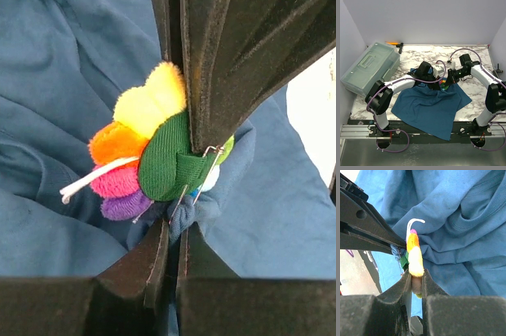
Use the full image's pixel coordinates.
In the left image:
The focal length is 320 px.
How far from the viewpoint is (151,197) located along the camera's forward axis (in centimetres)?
12.3

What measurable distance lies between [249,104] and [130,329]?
8.9cm

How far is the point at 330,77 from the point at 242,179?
0.552 feet

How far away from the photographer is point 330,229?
31.6 cm

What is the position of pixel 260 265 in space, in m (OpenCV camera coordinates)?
(0.084, 0.089, 0.281)

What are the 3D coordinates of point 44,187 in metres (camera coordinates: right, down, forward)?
(-0.073, 0.012, 0.195)

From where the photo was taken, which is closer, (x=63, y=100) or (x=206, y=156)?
(x=206, y=156)

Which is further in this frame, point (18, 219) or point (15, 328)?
point (18, 219)

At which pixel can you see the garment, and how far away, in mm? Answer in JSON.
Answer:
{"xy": [11, 105], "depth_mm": 207}

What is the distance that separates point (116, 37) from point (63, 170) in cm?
10.4

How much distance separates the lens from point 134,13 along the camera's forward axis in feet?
0.82

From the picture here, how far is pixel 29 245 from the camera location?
169 millimetres

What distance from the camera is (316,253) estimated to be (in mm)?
308

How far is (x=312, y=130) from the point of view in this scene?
32.3cm

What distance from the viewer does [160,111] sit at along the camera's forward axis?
0.11 metres

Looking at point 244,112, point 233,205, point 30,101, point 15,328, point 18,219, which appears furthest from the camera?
point 233,205

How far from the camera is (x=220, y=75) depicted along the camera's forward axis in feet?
0.33

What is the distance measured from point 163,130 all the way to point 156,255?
42mm
